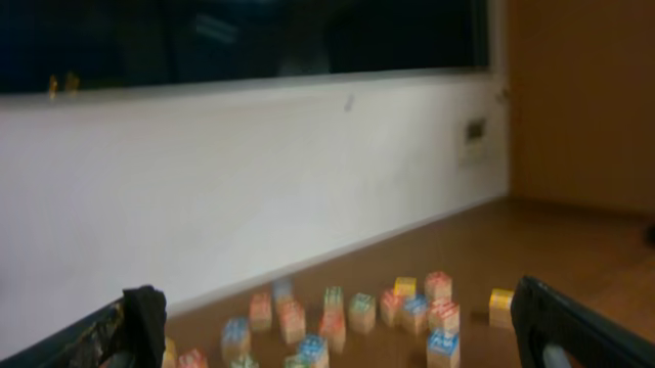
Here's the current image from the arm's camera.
**Need to align with the block at 362,303: what's my horizontal and vertical correction in mm? Answer in a sentence.**
It needs 53 millimeters right and 309 millimeters down.

**In the direction the gripper is pointing, how far off is the block at 362,303 in mm? Tell me briefly.**
Roughly 301 millimeters ahead of the tips.

